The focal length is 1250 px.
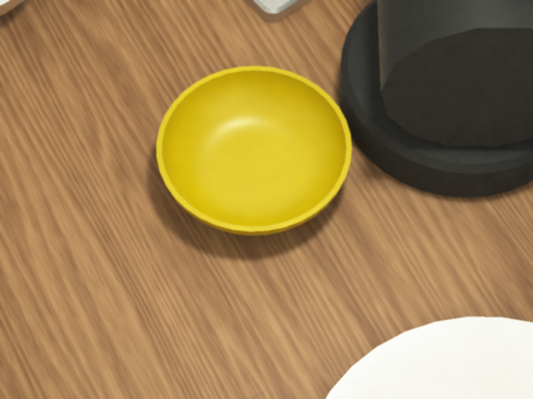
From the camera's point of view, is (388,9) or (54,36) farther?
(54,36)

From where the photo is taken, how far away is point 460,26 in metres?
0.60

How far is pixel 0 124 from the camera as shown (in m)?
0.75

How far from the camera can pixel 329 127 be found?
725 mm

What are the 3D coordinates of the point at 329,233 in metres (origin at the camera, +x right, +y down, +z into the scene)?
(0.036, 0.020, 0.711)

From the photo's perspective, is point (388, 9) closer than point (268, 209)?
Yes

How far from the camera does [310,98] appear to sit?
73.1 cm

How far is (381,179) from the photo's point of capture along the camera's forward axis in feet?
2.39

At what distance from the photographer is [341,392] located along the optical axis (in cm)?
64.8

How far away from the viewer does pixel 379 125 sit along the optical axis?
0.70m

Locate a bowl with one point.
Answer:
(254,150)

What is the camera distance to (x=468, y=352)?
0.66 m

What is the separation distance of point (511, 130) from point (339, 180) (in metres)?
0.10

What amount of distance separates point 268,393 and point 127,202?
5.60 inches

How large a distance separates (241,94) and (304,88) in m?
0.04

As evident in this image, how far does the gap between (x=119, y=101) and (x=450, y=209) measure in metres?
0.21

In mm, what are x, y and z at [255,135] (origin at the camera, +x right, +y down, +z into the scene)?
(-7, -38, 739)

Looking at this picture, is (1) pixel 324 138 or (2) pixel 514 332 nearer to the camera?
(2) pixel 514 332
